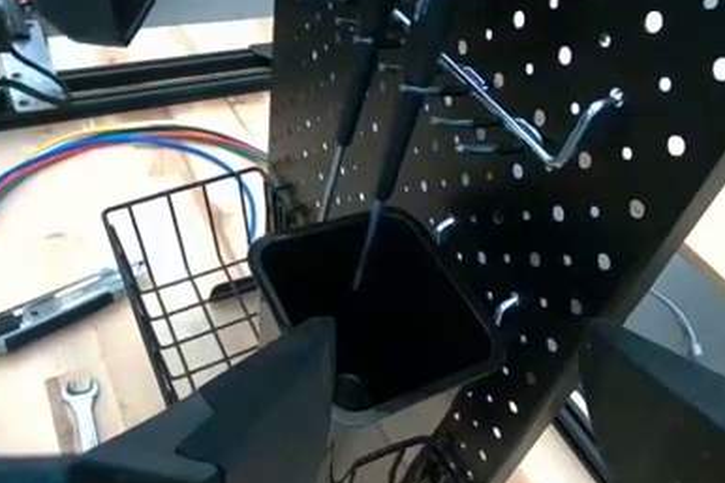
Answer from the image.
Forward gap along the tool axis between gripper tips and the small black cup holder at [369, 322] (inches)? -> 7.4 inches
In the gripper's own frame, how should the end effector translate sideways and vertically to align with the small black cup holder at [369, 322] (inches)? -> left by 1.1 inches / down by 4.0 inches
